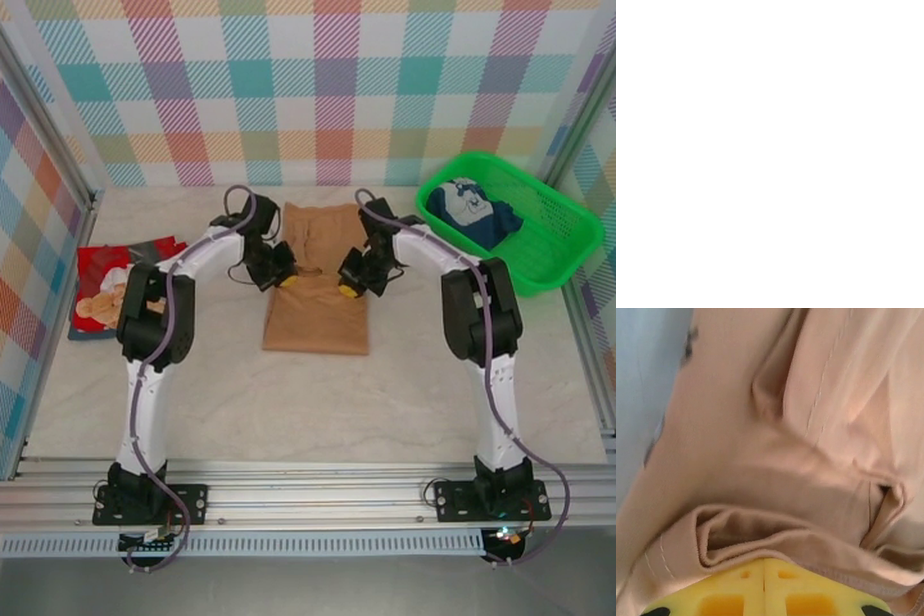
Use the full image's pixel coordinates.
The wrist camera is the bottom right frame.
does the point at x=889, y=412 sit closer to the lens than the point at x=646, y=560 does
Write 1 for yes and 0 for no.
0
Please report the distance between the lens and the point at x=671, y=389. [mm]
The depth is 82 millimetres.
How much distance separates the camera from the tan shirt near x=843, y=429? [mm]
Approximately 99 millimetres.
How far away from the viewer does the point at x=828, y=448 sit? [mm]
Around 96 millimetres.
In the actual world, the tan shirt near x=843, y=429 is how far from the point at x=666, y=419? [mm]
Looks like 55 millimetres.
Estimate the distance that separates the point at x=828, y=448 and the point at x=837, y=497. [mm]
Around 32 millimetres, point to point.
